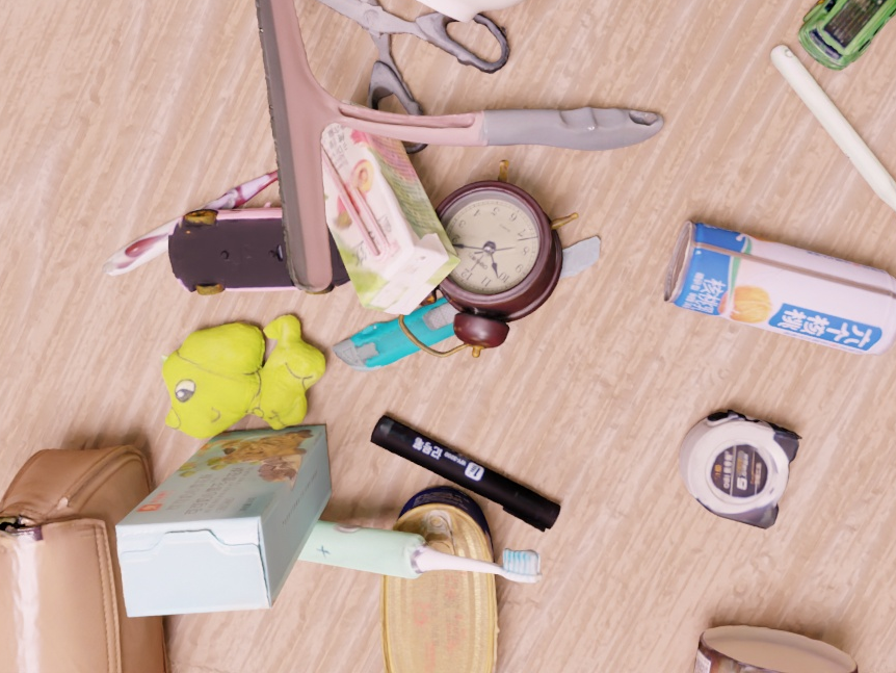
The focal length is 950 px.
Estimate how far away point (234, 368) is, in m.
0.60
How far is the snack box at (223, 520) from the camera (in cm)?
55.0
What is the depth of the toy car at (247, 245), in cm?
60.3
